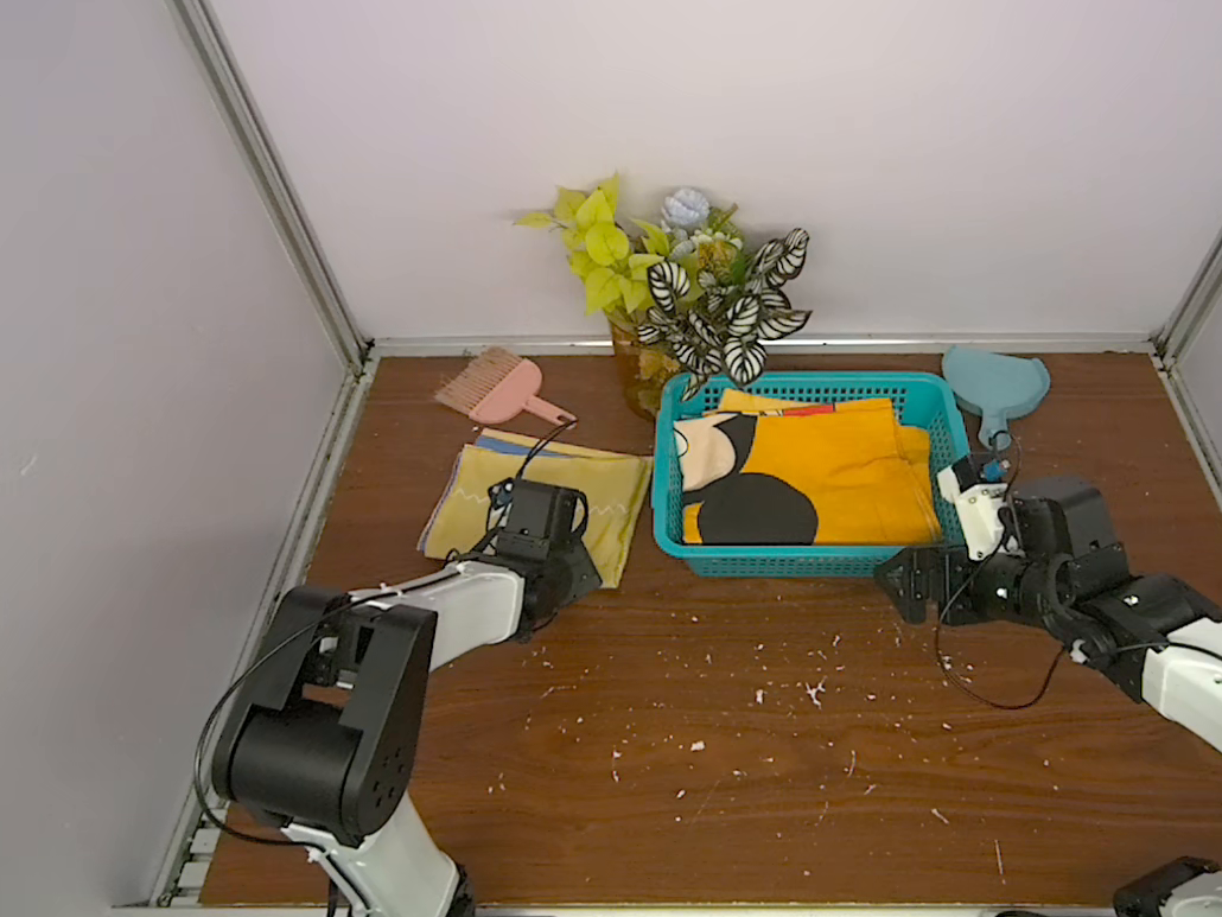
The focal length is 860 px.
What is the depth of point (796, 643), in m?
0.943
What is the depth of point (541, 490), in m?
0.788
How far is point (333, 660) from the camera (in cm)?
53.5
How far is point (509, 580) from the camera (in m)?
0.685
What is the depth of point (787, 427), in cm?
105.2
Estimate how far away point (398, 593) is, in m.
0.558
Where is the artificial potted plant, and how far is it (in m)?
(698, 291), 0.932 m
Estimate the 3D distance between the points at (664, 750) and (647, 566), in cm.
20.8
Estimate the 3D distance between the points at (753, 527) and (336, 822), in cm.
55.4
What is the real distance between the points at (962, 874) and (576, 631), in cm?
45.5
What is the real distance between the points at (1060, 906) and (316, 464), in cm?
101.9
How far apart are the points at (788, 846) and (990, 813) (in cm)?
19.9
